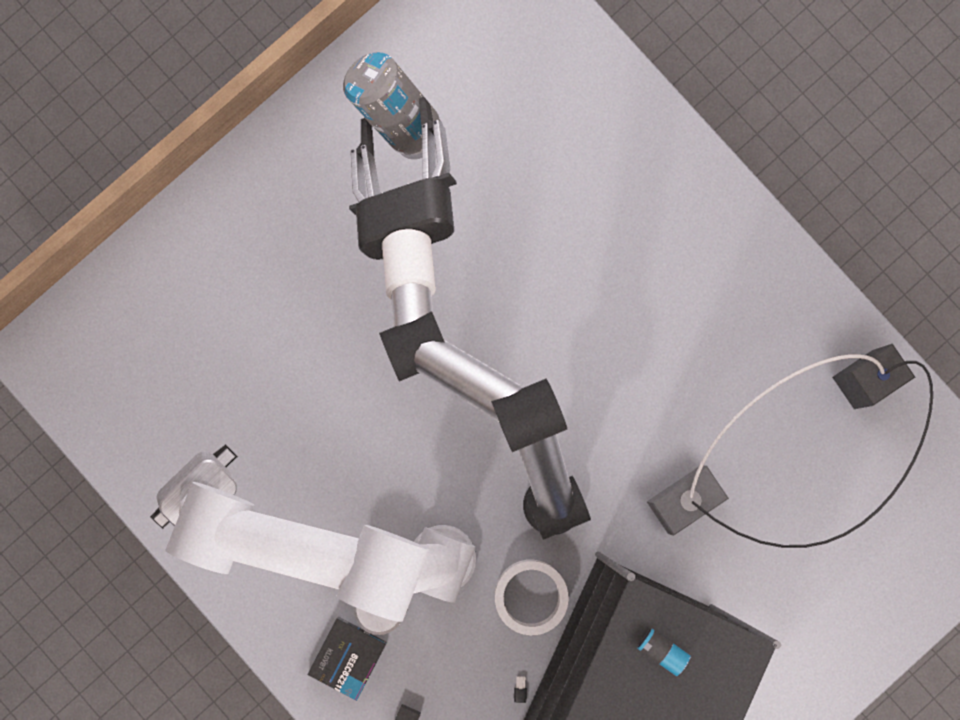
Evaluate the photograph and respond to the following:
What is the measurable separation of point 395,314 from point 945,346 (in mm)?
1471

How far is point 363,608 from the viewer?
59.69 inches

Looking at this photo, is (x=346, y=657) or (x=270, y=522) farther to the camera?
(x=346, y=657)

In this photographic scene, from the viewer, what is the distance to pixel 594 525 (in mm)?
2160

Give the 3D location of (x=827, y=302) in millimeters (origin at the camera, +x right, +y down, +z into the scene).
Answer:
(480, -79, 2182)

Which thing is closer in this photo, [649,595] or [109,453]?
[649,595]

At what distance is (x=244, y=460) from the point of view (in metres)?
2.168

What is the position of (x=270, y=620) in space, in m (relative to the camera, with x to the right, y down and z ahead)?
(-0.285, 0.355, 2.152)

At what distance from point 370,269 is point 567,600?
1.728 feet

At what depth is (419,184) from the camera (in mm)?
1864

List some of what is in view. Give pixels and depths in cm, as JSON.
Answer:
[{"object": "jar", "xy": [387, 101], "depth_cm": 189.5}]

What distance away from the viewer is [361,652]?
2.121m

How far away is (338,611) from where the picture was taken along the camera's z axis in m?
2.153

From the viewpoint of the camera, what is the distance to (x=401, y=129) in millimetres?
1943

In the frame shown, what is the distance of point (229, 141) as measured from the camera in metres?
2.201

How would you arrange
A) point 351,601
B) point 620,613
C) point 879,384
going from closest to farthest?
point 351,601 < point 620,613 < point 879,384

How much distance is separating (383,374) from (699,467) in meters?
0.451

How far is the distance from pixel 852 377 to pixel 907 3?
1.184m
